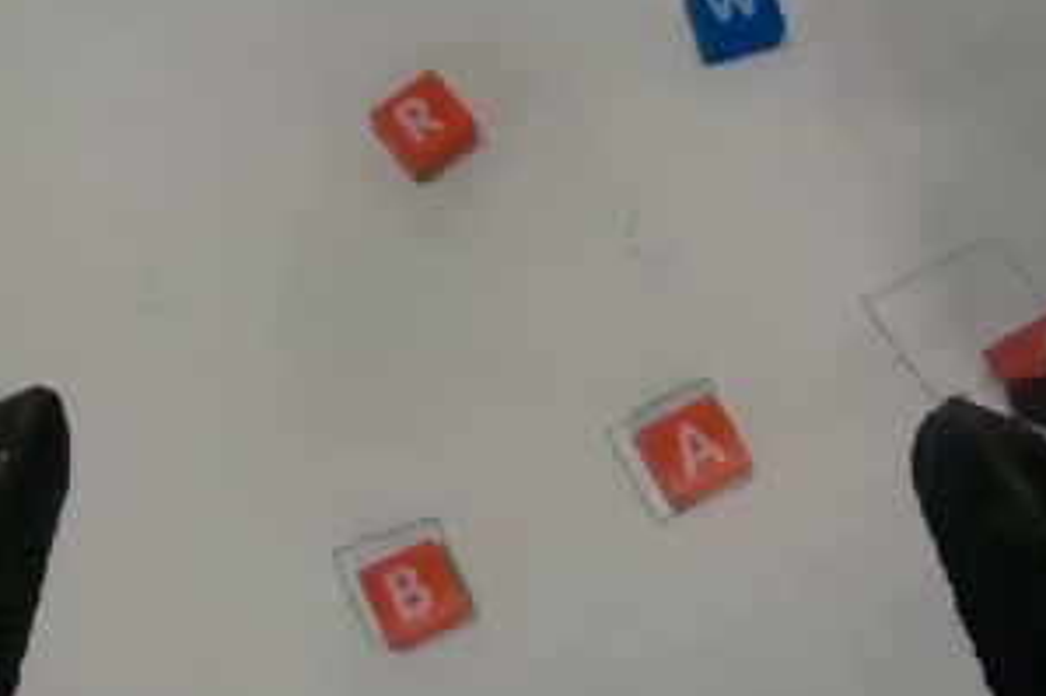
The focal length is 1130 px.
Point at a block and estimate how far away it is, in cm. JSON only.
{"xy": [732, 1], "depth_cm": 42.9}
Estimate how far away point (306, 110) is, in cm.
44.8
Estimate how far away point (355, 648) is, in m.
0.403
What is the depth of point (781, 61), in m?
0.440
